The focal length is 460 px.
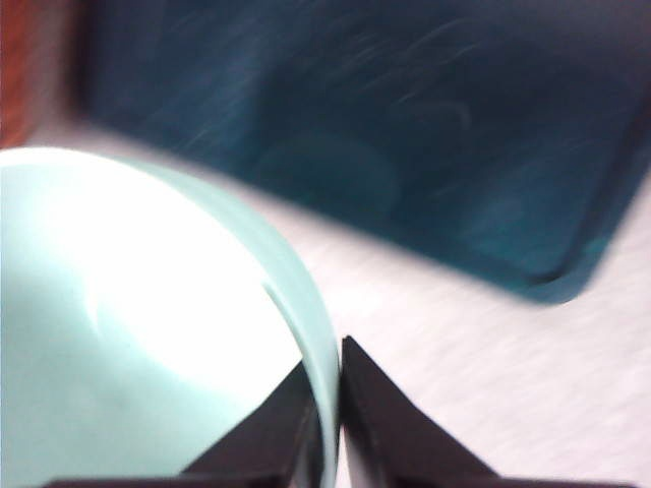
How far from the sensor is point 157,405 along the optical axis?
6.19 inches

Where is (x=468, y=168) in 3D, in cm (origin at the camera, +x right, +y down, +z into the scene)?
(6.1, -3.4, 20.9)

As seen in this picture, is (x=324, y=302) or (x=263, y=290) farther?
(x=324, y=302)

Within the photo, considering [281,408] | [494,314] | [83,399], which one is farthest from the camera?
[494,314]

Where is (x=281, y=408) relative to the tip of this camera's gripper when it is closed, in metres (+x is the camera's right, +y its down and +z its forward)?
(-0.011, 0.001, -0.038)

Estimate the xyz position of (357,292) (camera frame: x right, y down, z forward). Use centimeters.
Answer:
(1.2, 2.6, 23.8)

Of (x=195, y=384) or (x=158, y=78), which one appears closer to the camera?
(x=195, y=384)

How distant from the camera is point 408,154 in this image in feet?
0.695

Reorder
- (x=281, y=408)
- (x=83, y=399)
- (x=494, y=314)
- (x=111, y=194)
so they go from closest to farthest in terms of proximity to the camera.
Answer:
1. (x=281, y=408)
2. (x=111, y=194)
3. (x=83, y=399)
4. (x=494, y=314)

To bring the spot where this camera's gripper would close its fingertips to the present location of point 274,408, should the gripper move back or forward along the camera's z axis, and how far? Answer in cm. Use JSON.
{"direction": "back", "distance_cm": 3.8}

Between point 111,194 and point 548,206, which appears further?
point 548,206

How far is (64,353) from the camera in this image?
15.1 cm

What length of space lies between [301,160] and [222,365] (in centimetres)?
10.7

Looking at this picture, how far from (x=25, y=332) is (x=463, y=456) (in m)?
0.137

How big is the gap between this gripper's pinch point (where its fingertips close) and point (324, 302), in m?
0.117

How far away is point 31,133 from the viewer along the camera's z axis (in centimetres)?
24.4

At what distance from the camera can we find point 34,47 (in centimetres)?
23.1

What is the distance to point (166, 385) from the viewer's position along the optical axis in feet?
0.520

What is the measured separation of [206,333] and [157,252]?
3.2 cm

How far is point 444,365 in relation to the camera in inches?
9.45

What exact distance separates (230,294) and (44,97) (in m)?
0.172

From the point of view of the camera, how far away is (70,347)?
15.2cm

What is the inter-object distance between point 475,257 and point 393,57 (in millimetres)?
99

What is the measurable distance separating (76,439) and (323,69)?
17.3 centimetres

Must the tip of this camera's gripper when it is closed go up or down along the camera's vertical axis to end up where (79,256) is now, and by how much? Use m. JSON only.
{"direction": "up", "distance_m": 0.025}

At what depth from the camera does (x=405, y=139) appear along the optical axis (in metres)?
0.210

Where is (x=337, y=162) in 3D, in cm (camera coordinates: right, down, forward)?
(0.2, -3.8, 21.9)
